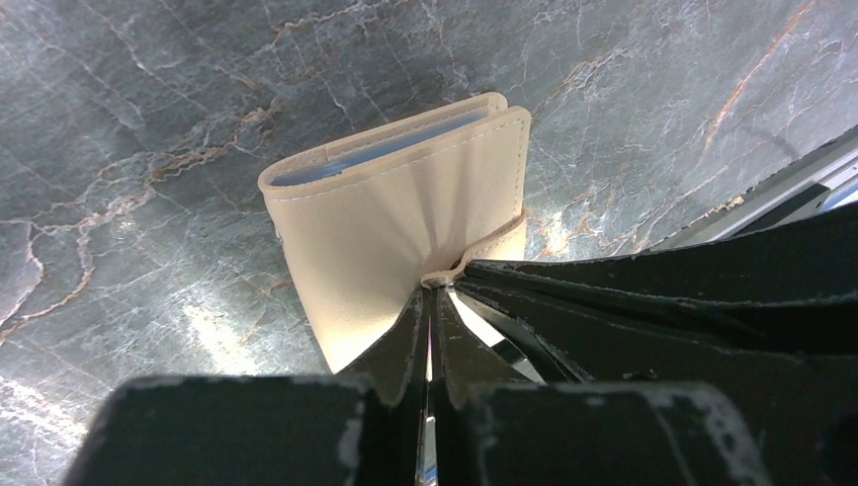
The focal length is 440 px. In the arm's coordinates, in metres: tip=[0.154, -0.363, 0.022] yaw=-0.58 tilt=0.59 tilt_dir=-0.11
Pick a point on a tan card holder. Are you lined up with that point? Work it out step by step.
Tan card holder: at (395, 197)
Going straight down, the gripper lands at: (408, 273)
Offset right in the image ≈ -0.012 m
Offset up in the image ≈ 0.044 m
Image right, in the arm's axes = (cos(yaw), sin(yaw)) = (cos(-0.58), sin(-0.58)) = (0.836, -0.548)
Image up, in the arm's axes = (-sin(yaw), cos(yaw)) = (0.548, 0.836)
Move = offset right × image right + offset up × image up = -0.012 × (0.836, -0.548) + 0.044 × (0.548, 0.836) = (0.014, 0.043) m
New position = tip + move = (0.154, -0.363) + (0.014, 0.043) = (0.168, -0.320) m
Distance to move = √(0.014² + 0.043²) = 0.045 m
Lined up (within 0.02 m)? 0.045 ≥ 0.02, so no
